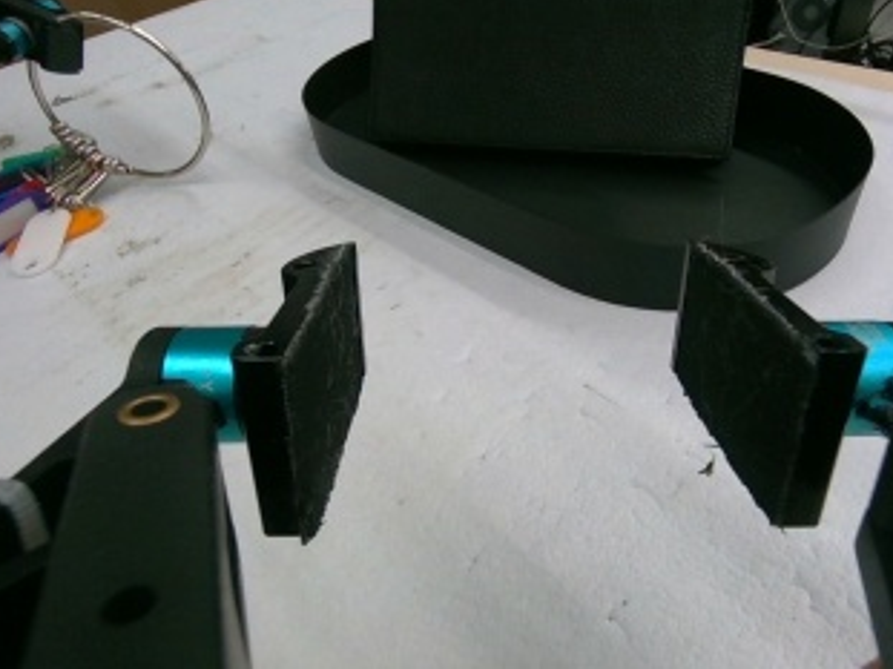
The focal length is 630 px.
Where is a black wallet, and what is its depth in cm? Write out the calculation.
Pixel: (526, 64)
Edges: (374, 68), (742, 68)
Span in the image = 742 − 374 = 368 px
Real span ≈ 18.1 cm
Depth = focal length × real span / span in the image = 630 × 18.1 / 368 = 31.0 cm
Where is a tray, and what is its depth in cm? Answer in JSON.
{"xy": [750, 208], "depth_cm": 27.1}
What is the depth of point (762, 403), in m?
0.09
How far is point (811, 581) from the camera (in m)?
0.15
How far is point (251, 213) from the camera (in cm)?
31.3
